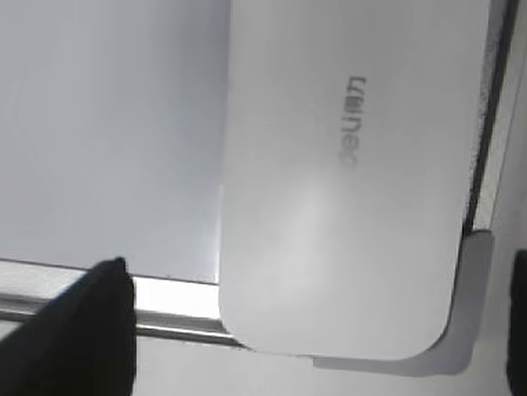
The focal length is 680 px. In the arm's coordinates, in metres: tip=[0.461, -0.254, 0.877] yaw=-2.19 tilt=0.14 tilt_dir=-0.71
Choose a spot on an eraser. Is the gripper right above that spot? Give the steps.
Eraser: pixel (352, 104)
Going straight down, the gripper lands at: (312, 165)
Error right in the picture ≈ 0.012 m
Error up in the picture ≈ 0.018 m
Picture right, in the arm's axes = (cos(yaw), sin(yaw)) = (cos(-2.19), sin(-2.19)) = (-0.580, -0.814)
Picture up, in the arm's axes = (-sin(yaw), cos(yaw)) = (0.814, -0.580)
Move = error right × picture right + error up × picture up = 0.012 × (-0.580, -0.814) + 0.018 × (0.814, -0.580) = (0.008, -0.020) m
New position = tip + move = (0.461, -0.254) + (0.008, -0.020) = (0.469, -0.274) m
Length of the move = √(0.008² + (-0.020)²) = 0.022 m
Lined up (within 0.02 m)? 0.022 ≥ 0.02, so no
